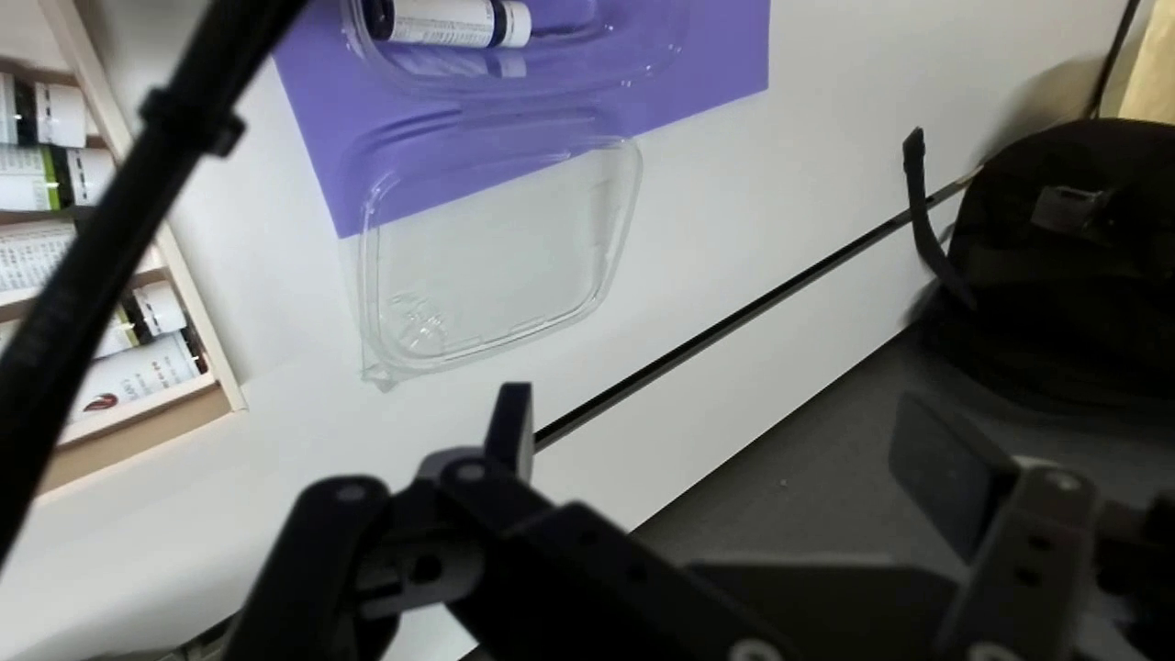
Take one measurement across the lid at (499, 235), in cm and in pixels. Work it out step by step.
Actual size ≈ 14.6 cm
Edge pixels: (485, 115), (512, 346)
Apparent size = sqrt((512 - 485)^2 + (346 - 115)^2) = 233 px
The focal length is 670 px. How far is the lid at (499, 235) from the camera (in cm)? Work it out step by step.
Depth = focal length * actual size / apparent size = 670 * 14.6 / 233 = 42.0 cm
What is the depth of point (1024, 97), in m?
0.768
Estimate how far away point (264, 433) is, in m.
0.358
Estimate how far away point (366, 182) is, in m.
0.339
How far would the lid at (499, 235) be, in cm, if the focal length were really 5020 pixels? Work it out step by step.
Depth = focal length * actual size / apparent size = 5020 * 14.6 / 233 = 314.6 cm
